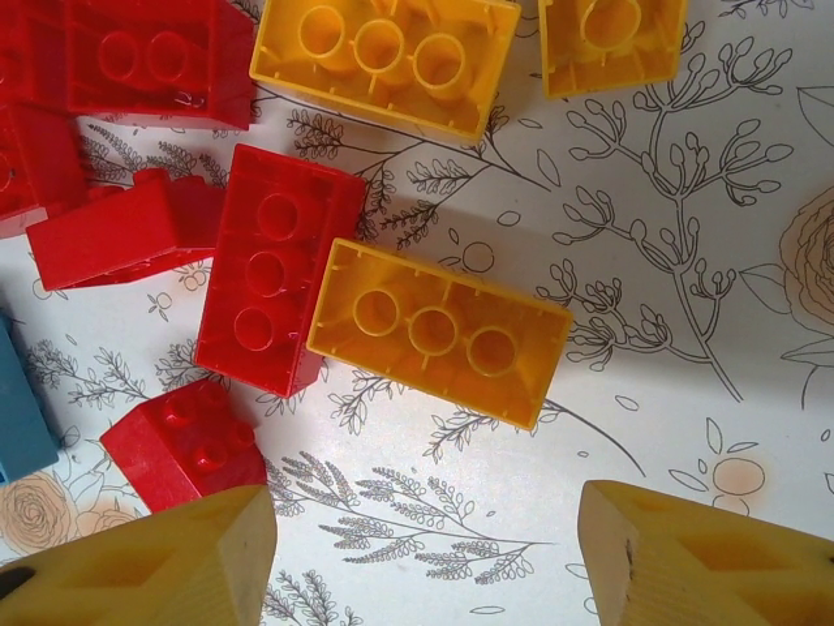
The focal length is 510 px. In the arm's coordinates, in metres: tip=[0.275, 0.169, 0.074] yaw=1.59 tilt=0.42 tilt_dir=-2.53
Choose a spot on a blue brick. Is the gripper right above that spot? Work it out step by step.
Blue brick: at (20, 419)
Spot straight below the gripper: (474, 411)
Offset right in the image ≈ -0.159 m
Offset up in the image ≈ -0.008 m
Image right, in the arm's axes = (cos(yaw), sin(yaw)) = (cos(1.59), sin(1.59)) = (-0.019, 1.000)
Image up, in the arm's axes = (-sin(yaw), cos(yaw)) = (-1.000, -0.019)
Move = offset right × image right + offset up × image up = -0.159 × (-0.019, 1.000) + (-0.008) × (-1.000, -0.019) = (0.011, -0.159) m
Goal = tip + move = (0.275, 0.169) + (0.011, -0.159) = (0.286, 0.010) m
Length of the move = √(0.011² + (-0.159)²) = 0.159 m
Lined up (within 0.02 m)? 0.159 ≥ 0.02, so no
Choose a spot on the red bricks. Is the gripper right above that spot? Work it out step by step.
Red bricks: at (26, 170)
Spot straight below the gripper: (474, 411)
Offset right in the image ≈ -0.130 m
Offset up in the image ≈ 0.075 m
Image right, in the arm's axes = (cos(yaw), sin(yaw)) = (cos(1.59), sin(1.59)) = (-0.019, 1.000)
Image up, in the arm's axes = (-sin(yaw), cos(yaw)) = (-1.000, -0.019)
Move = offset right × image right + offset up × image up = -0.130 × (-0.019, 1.000) + 0.075 × (-1.000, -0.019) = (-0.073, -0.131) m
Goal = tip + move = (0.275, 0.169) + (-0.073, -0.131) = (0.202, 0.038) m
Length of the move = √((-0.073)² + (-0.131)²) = 0.150 m
Lined up (within 0.02 m)? 0.150 ≥ 0.02, so no
